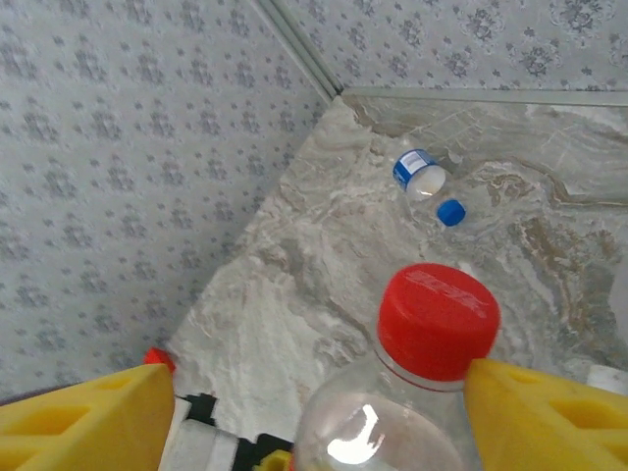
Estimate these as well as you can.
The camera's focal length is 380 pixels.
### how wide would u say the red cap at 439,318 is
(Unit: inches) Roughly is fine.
approximately 1 in

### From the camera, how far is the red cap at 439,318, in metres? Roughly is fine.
approximately 0.09 m

